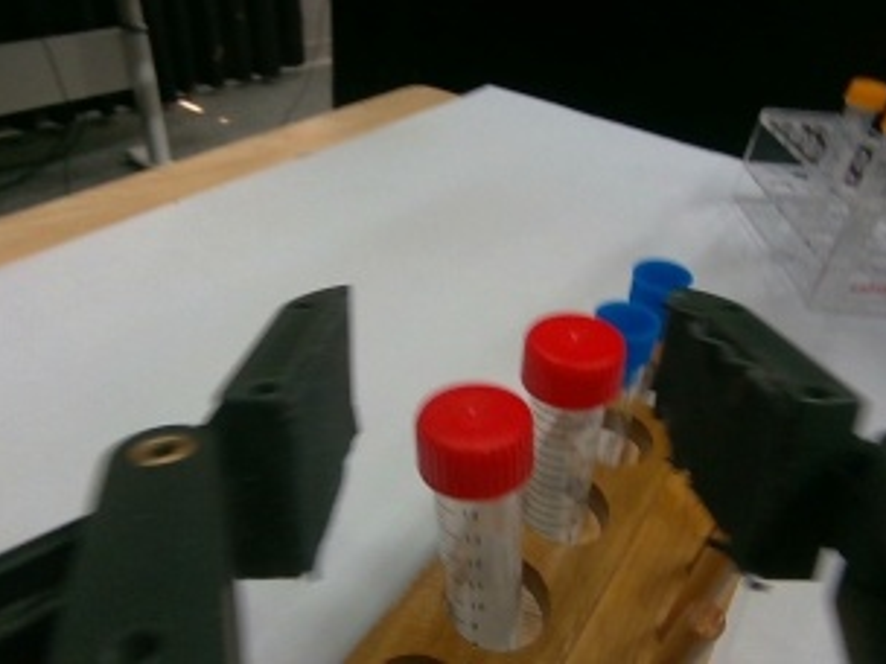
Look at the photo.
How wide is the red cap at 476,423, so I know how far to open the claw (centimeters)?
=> 1.9 centimeters
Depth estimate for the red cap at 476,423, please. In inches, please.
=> 4.2 inches
